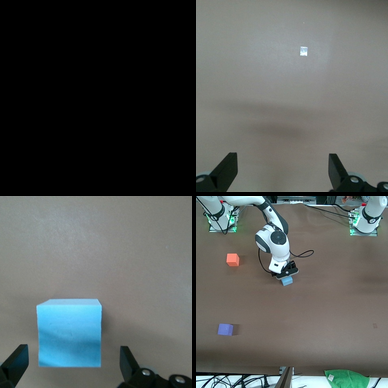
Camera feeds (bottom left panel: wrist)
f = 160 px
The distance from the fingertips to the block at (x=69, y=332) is 2.9 cm.
